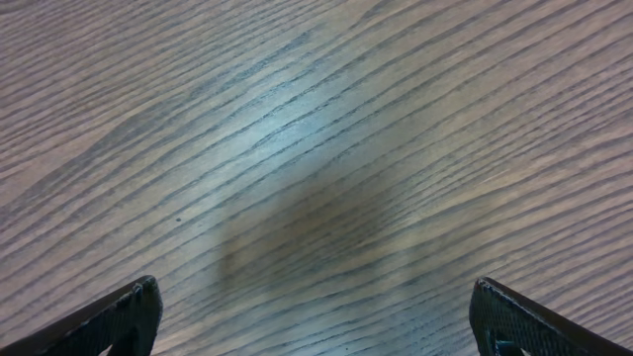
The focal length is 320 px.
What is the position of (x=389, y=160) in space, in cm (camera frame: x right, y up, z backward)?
(4.2, 0.9, -17.8)

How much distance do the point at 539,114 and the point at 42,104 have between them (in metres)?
0.279

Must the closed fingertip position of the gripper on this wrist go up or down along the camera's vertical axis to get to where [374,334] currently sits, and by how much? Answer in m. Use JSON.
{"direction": "down", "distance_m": 0.054}

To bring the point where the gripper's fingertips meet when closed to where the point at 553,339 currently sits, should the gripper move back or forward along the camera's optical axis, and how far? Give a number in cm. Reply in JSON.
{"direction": "back", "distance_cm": 3.1}

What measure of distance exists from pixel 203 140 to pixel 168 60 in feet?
0.160

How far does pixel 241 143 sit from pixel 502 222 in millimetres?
152

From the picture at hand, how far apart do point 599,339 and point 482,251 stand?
0.126 meters

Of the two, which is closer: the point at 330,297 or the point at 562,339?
the point at 562,339

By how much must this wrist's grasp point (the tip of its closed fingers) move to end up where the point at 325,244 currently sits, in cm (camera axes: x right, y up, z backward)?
(0.7, -0.3, -8.4)

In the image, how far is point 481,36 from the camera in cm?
17.8

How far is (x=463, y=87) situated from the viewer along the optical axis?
7.00 inches

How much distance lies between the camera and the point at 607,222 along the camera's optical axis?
17.9 centimetres

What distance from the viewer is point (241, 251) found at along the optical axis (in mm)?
179

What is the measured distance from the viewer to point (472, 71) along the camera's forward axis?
0.584ft

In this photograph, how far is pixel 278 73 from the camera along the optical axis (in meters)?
0.178

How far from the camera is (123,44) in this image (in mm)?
178

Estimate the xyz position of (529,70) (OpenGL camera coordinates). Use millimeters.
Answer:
(121, 59, -178)

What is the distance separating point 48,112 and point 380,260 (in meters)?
0.203

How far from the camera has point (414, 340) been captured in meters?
0.179

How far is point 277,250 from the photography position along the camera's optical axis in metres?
0.179

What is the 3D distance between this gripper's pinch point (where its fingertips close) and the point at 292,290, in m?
0.090

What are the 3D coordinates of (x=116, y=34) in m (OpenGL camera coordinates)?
(-0.110, 0.080, -0.177)

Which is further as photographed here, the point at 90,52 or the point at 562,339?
the point at 90,52

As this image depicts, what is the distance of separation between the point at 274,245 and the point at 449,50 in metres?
0.146

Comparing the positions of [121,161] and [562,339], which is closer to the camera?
[562,339]
